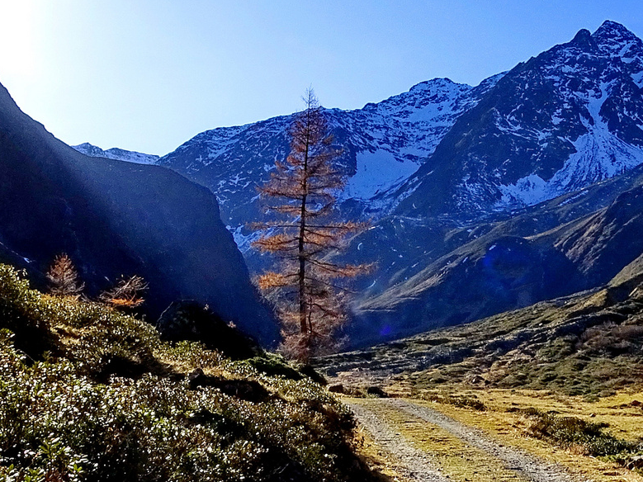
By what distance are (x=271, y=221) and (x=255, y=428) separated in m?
21.0

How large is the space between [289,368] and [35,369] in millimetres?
17555

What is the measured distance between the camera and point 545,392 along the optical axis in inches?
2915

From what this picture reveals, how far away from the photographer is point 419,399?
4005 cm

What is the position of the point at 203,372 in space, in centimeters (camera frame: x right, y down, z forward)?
(-257, 286, 1601)

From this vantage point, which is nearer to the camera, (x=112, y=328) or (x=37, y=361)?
(x=37, y=361)

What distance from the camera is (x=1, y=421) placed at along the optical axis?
680cm

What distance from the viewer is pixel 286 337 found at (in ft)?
108

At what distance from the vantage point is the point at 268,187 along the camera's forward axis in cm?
3133

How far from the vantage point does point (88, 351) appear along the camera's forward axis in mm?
13265

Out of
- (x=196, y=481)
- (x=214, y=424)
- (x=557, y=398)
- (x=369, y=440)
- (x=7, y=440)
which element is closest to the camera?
(x=7, y=440)

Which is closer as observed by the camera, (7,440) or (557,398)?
(7,440)

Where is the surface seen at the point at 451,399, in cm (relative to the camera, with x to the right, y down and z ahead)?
(761, 905, 4117)

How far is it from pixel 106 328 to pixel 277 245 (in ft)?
49.5

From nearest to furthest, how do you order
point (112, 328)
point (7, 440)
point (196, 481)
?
point (7, 440) < point (196, 481) < point (112, 328)

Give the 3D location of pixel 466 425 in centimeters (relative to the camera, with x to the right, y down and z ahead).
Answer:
(539, 669, 2624)

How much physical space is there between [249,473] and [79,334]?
6848 mm

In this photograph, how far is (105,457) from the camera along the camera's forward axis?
7286 millimetres

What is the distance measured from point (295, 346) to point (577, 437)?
13260 mm

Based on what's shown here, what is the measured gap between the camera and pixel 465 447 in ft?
68.9

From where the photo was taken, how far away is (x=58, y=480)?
19.2 feet

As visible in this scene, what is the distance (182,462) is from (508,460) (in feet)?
44.3

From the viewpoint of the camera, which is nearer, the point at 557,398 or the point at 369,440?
the point at 369,440
